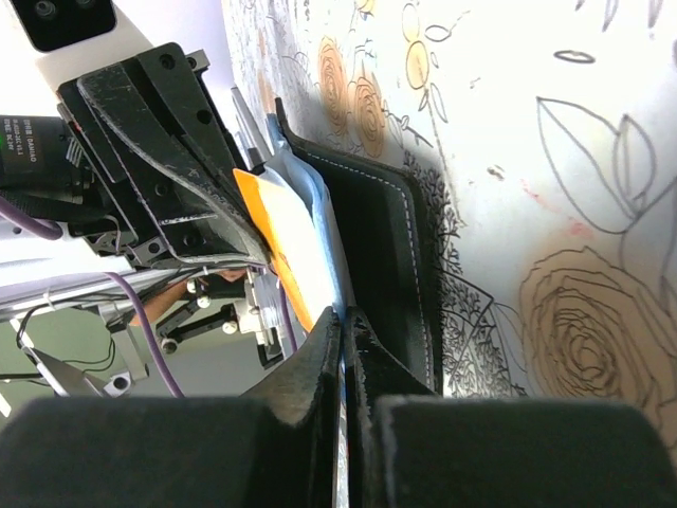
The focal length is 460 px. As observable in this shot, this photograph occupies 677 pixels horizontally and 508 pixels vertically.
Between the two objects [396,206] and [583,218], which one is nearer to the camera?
[583,218]

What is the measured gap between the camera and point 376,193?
0.130 meters

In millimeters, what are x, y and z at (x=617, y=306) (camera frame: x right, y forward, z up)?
(42, 68, -8)

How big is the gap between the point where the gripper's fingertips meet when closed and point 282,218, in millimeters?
42

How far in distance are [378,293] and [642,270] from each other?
0.297ft

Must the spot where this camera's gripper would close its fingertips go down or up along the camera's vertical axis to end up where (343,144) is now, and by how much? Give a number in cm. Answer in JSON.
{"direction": "up", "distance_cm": 6.5}

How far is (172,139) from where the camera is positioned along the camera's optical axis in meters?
0.217

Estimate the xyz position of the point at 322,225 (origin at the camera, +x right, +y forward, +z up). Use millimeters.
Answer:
(-5, 137, 8)

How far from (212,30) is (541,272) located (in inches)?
27.38

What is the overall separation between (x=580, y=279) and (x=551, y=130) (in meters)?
0.025

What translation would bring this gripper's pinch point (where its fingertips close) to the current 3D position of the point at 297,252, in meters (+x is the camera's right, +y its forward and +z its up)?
(-0.016, 0.013, 0.021)

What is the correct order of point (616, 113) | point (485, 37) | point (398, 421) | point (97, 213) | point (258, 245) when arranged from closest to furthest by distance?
point (398, 421) < point (616, 113) < point (485, 37) < point (258, 245) < point (97, 213)

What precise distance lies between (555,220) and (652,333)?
0.076ft

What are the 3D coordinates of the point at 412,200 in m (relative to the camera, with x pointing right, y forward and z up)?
(0.019, 0.120, 0.014)

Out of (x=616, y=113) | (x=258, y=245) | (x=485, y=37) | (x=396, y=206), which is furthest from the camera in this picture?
(x=258, y=245)

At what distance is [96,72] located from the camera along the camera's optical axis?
213mm

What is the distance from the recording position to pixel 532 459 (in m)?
0.030

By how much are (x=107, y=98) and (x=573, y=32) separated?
8.21 inches

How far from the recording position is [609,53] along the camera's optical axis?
60mm

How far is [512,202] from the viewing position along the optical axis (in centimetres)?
8.8

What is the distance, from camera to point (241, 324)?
149.5 cm

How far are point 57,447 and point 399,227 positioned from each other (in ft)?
0.337

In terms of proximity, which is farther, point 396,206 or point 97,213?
point 97,213

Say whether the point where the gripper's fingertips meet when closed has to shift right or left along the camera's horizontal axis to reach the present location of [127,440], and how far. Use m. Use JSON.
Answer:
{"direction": "left", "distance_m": 0.016}

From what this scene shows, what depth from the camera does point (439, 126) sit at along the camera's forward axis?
109 millimetres

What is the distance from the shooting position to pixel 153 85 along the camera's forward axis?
22.2 centimetres
